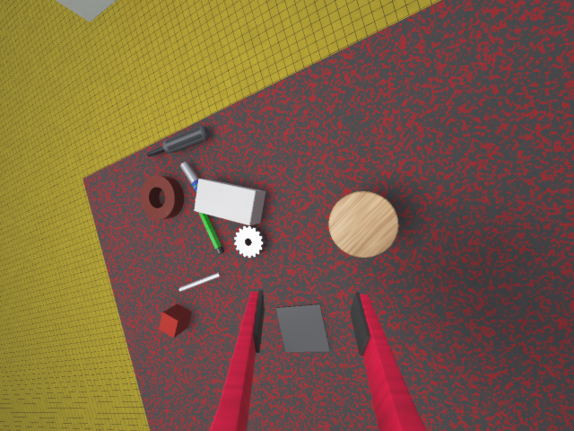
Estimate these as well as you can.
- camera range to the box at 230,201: 302 millimeters
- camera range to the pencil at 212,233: 342 millimeters
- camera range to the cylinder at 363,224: 204 millimeters
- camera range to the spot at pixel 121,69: 1538 millimeters
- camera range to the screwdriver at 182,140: 335 millimeters
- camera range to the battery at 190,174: 341 millimeters
